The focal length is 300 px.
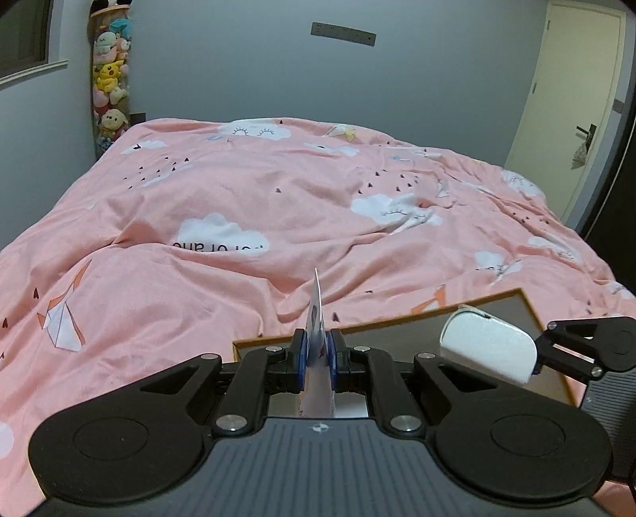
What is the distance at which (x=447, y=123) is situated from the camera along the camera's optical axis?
1.972m

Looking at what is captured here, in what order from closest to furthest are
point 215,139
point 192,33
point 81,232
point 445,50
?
point 81,232 → point 215,139 → point 192,33 → point 445,50

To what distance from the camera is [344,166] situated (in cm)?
70.0

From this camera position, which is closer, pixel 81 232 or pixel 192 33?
pixel 81 232

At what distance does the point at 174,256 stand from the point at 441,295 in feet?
1.294

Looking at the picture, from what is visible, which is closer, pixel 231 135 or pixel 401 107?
pixel 231 135

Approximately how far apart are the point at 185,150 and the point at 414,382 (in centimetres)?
80.0

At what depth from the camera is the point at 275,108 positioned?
177.8cm

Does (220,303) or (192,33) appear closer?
(220,303)

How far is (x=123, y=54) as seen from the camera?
1.163 meters

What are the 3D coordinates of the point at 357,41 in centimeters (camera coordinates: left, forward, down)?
(-25.0, 152.7, -146.3)

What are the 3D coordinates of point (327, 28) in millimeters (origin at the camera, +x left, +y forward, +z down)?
(-51, 1449, -1514)

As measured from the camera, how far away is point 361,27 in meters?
1.459

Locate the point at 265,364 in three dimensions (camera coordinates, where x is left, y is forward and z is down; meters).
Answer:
(0.018, 0.093, 0.033)

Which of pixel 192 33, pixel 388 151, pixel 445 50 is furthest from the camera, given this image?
pixel 445 50

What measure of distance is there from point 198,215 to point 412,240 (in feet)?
1.163

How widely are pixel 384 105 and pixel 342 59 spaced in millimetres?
455

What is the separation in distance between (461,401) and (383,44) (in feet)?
7.066

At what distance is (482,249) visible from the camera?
1.927 feet

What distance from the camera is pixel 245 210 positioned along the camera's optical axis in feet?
1.496

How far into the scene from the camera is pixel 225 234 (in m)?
0.427

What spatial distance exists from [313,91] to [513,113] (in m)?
1.731

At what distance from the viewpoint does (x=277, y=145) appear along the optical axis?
78.5 cm
